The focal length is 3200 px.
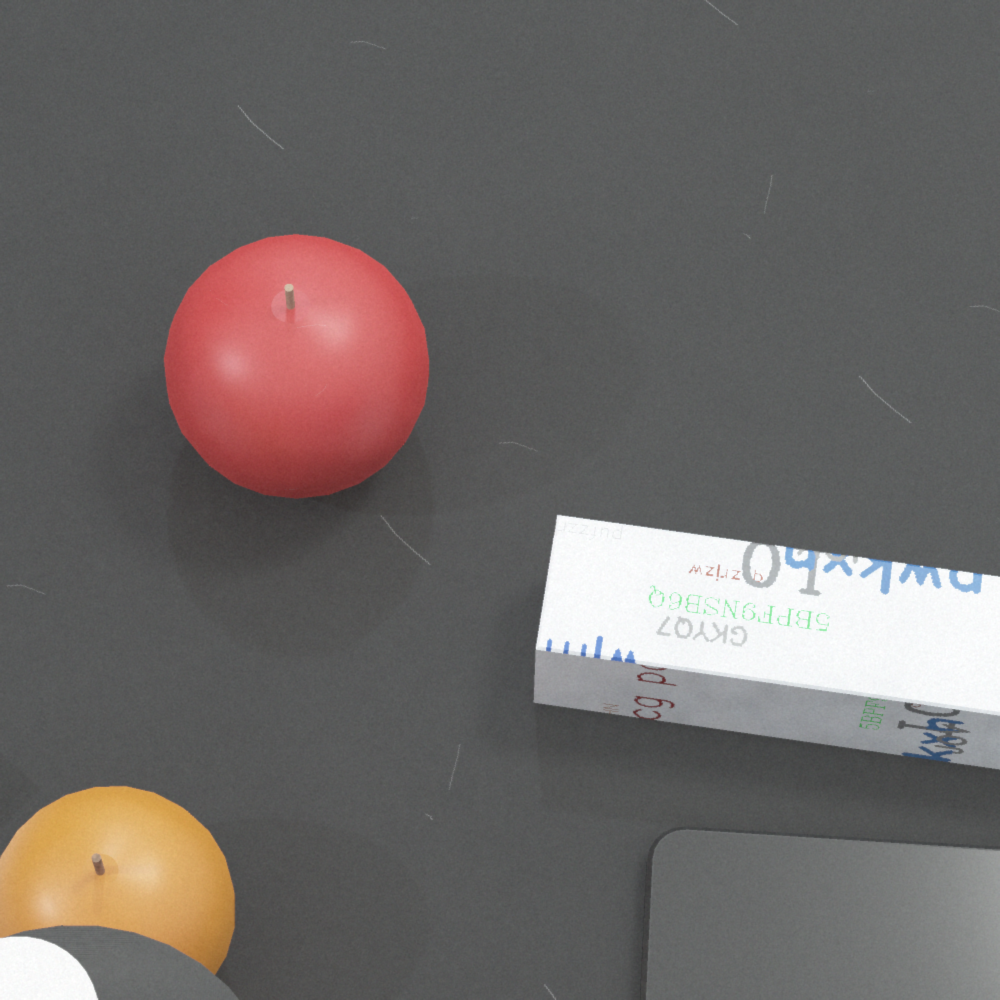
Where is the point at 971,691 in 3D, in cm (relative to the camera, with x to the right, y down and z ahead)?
(13.1, 5.3, 88.8)

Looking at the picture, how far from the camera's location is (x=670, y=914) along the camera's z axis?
2.925ft

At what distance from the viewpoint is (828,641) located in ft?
2.934

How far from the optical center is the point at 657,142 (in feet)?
3.328

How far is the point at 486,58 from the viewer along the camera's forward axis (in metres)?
1.028

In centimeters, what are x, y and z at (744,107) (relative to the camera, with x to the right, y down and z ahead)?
(7.8, -12.5, 102.1)

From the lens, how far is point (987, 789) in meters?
0.918

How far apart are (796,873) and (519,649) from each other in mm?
106

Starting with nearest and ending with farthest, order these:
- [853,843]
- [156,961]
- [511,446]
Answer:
[156,961] < [853,843] < [511,446]

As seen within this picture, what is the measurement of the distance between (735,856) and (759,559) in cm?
8.4

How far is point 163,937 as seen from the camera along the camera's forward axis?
84.0 cm

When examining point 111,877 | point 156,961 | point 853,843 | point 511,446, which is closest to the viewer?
point 156,961

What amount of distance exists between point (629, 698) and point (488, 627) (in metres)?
0.051

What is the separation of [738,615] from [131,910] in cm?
19.0

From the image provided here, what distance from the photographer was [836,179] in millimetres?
1009

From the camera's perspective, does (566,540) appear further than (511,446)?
No

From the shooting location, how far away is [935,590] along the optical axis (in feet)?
2.958

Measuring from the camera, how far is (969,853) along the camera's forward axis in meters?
0.900

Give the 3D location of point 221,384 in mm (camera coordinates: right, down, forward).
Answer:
(-79, -33, 905)

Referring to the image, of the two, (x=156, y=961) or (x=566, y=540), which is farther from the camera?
(x=566, y=540)

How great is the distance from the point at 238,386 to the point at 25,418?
9.7 cm

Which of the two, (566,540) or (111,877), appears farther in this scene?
(566,540)

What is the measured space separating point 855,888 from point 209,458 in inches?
8.74
